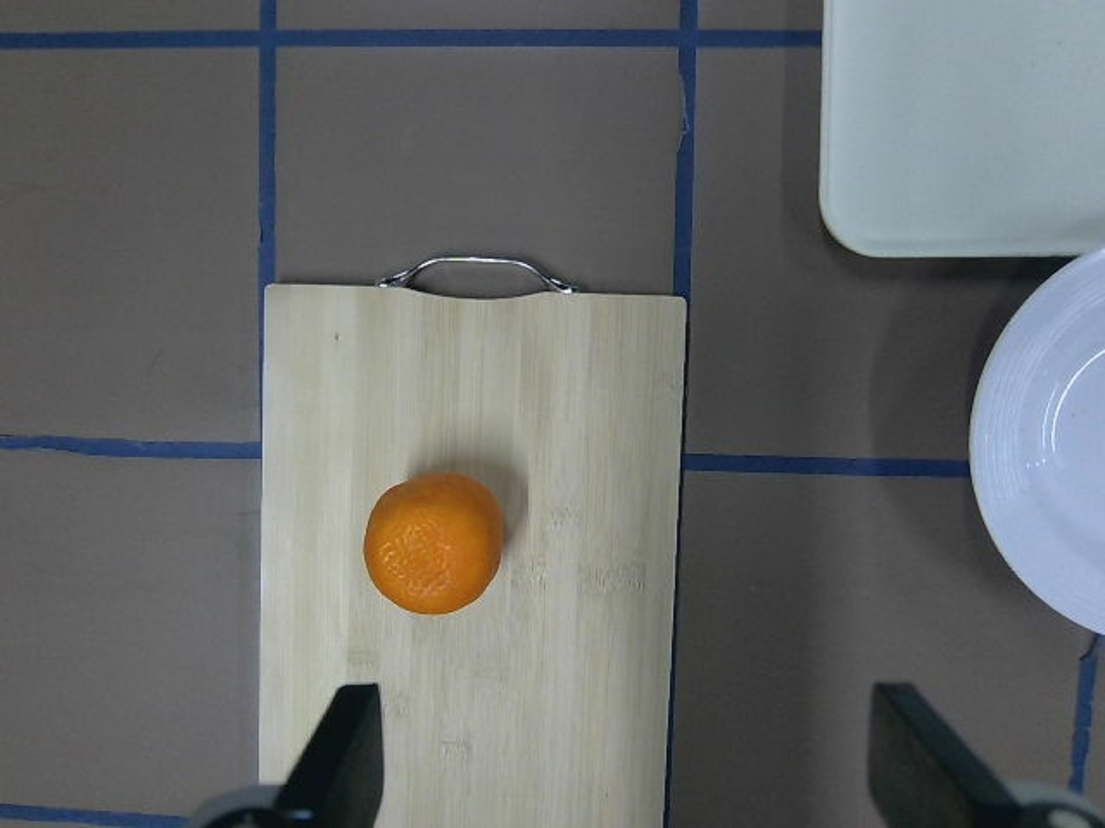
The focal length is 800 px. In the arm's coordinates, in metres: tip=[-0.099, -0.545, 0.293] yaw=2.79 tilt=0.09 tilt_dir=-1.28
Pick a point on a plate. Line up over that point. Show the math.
Plate: at (1038, 414)
Where the gripper would land: (610, 494)
Gap right in the image: about 0.229 m
Gap up in the image: about 0.043 m
Image right, in the arm's axes = (cos(yaw), sin(yaw)) = (cos(2.79), sin(2.79)) = (-0.939, 0.344)
Image up, in the arm's axes = (-sin(yaw), cos(yaw)) = (-0.344, -0.939)
Move = gap right * image right + gap up * image up = 0.229 * (-0.939, 0.344) + 0.043 * (-0.344, -0.939) = (-0.230, 0.038) m
Target = tip + move = (-0.099, -0.545) + (-0.230, 0.038) = (-0.329, -0.507) m
Length of the move = sqrt((-0.230)^2 + 0.038^2) = 0.233 m
Lined up to begin with (within 0.02 m)? 0.233 >= 0.02, so no
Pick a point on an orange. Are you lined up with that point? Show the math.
Orange: at (435, 525)
Where the gripper would land: (610, 494)
Gap right in the image: about -0.087 m
Gap up in the image: about -0.005 m
Image right, in the arm's axes = (cos(yaw), sin(yaw)) = (cos(2.79), sin(2.79)) = (-0.939, 0.344)
Image up, in the arm's axes = (-sin(yaw), cos(yaw)) = (-0.344, -0.939)
Move = gap right * image right + gap up * image up = -0.087 * (-0.939, 0.344) + (-0.005) * (-0.344, -0.939) = (0.083, -0.025) m
Target = tip + move = (-0.099, -0.545) + (0.083, -0.025) = (-0.016, -0.570) m
Length of the move = sqrt(0.083^2 + (-0.025)^2) = 0.087 m
Lined up (within 0.02 m)? 0.087 >= 0.02, so no
